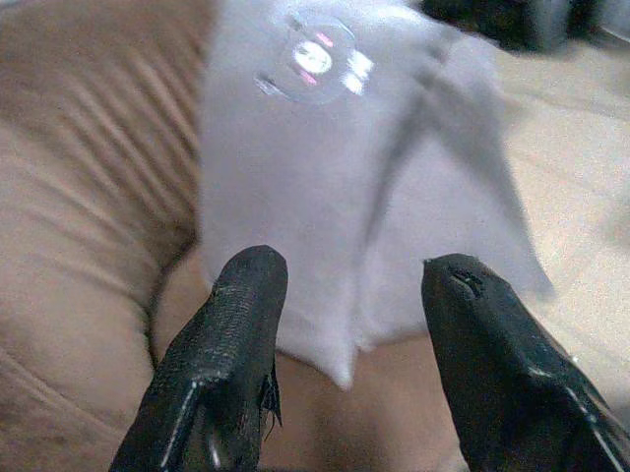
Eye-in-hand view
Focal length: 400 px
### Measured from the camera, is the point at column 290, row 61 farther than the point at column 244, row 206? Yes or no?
no

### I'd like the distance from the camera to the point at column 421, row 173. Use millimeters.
approx. 433 millimetres

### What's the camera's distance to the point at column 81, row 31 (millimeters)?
approx. 521 millimetres

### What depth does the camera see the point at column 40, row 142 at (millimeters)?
approx. 466 millimetres

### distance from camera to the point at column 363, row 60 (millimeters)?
approx. 326 millimetres

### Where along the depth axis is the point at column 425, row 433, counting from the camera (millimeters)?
approx. 490 millimetres

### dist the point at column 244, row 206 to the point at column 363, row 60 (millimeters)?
approx. 181 millimetres

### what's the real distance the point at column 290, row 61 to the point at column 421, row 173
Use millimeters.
approx. 181 millimetres

